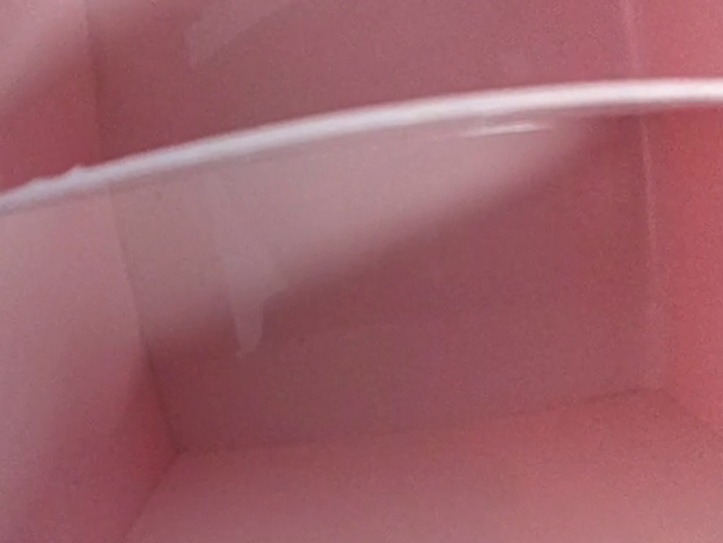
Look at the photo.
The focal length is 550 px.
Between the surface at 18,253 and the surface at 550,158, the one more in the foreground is the surface at 18,253.
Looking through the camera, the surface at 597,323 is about 103 millimetres away.
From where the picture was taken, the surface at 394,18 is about 96 millimetres away.
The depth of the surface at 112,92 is 98 millimetres.
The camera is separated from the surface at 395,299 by 105 millimetres.
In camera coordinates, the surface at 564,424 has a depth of 100 millimetres.
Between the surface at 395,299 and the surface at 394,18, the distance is 53 millimetres.
